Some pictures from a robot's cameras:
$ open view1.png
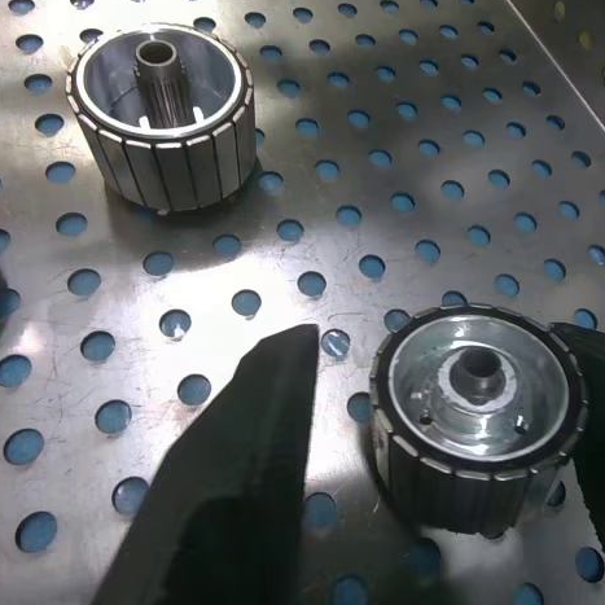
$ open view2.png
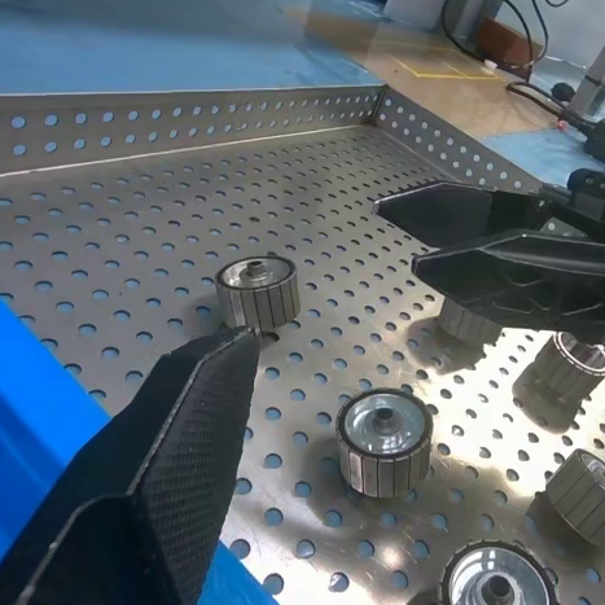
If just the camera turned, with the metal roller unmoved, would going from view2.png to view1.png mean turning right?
yes
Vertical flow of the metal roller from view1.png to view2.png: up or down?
down
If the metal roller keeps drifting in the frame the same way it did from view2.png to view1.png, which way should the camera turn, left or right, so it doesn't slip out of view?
left
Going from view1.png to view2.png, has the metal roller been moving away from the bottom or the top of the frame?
the top
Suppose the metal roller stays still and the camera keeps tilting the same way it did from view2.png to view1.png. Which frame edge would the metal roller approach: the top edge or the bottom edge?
the top edge
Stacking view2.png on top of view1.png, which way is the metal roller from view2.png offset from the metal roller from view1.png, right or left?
right
